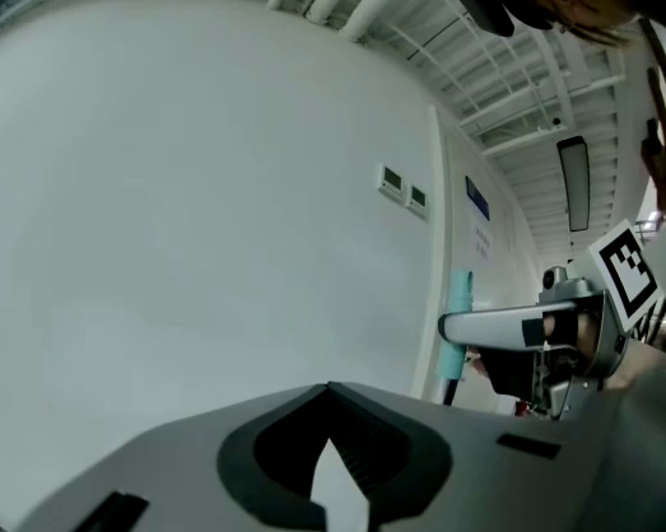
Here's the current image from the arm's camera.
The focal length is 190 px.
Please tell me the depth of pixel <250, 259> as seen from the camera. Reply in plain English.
The estimated depth of pixel <250, 259> from the camera is 32.8 centimeters.
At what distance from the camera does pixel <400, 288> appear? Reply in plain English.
Pixel <400, 288> appears at a camera distance of 50.1 centimeters.
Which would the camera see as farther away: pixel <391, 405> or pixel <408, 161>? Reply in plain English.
Of pixel <391, 405> and pixel <408, 161>, the more distant from the viewpoint is pixel <408, 161>.
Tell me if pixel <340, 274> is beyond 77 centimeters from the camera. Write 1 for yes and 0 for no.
0
